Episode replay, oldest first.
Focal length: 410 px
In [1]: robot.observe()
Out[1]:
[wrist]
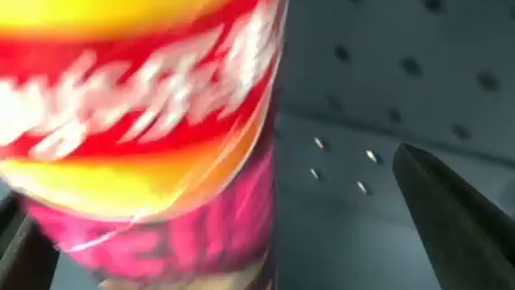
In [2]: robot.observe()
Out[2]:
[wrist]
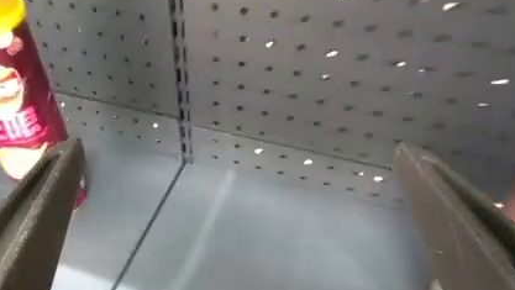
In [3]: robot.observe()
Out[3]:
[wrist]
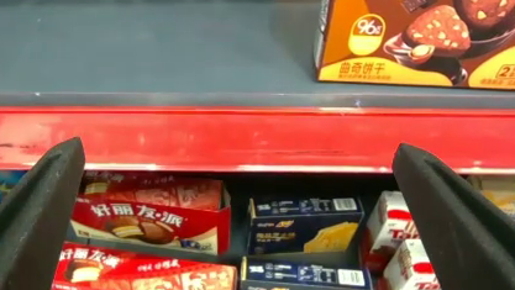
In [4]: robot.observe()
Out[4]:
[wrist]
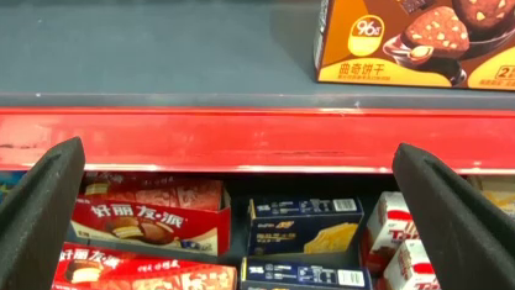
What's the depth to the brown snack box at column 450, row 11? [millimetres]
236
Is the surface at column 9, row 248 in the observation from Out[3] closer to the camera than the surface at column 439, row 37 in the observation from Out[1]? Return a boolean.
True
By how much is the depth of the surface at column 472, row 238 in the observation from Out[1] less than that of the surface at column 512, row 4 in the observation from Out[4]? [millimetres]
145
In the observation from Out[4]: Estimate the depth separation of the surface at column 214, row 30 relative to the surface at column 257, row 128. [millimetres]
57
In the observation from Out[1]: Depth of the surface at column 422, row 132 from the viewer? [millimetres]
175
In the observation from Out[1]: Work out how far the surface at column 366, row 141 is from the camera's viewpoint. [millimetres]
191
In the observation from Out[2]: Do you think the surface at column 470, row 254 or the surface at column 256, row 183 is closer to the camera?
surface at column 470, row 254
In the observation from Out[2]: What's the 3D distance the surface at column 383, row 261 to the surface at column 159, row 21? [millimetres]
313
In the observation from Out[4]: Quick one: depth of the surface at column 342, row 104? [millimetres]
254
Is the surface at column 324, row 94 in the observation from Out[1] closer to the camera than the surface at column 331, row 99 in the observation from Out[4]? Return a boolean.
True
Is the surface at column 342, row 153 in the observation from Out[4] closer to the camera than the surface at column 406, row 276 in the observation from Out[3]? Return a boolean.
True
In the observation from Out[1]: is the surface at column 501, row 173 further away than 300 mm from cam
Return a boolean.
False
